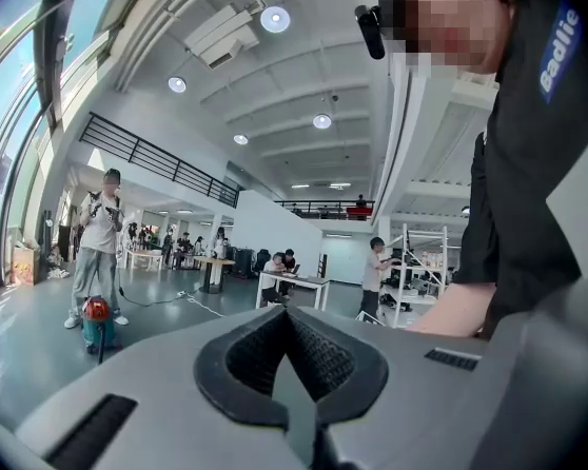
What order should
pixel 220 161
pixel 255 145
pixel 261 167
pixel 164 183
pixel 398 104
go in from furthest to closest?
pixel 261 167 > pixel 255 145 > pixel 220 161 > pixel 164 183 > pixel 398 104

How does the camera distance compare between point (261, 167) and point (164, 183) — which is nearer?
point (164, 183)

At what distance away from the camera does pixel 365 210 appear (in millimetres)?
6555

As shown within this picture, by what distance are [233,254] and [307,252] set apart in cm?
280.5

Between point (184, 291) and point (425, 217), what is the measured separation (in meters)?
6.318

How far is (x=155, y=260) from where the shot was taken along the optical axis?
4.691 m

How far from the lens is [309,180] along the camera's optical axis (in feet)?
32.428

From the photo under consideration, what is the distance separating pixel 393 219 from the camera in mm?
4087

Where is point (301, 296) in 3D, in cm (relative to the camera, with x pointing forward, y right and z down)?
(429.8, 23.0, 172.4)

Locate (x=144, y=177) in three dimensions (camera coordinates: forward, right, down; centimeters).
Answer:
(331.2, -424.0, -162.7)

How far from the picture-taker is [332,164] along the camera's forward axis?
7989 mm

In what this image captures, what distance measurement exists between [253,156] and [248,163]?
1.876ft

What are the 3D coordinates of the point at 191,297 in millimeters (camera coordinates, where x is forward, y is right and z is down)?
(2688, -2012, 1263)

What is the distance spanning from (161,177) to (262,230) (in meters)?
3.977

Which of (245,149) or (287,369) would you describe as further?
(245,149)

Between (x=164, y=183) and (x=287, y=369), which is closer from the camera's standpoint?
(x=287, y=369)

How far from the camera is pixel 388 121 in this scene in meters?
3.848

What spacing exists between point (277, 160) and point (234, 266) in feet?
19.589

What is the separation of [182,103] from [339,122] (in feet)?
19.349

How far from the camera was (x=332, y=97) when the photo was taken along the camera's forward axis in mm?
3694

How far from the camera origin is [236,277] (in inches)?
212.49

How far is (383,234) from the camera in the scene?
3.868 m

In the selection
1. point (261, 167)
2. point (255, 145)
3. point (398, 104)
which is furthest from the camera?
point (261, 167)
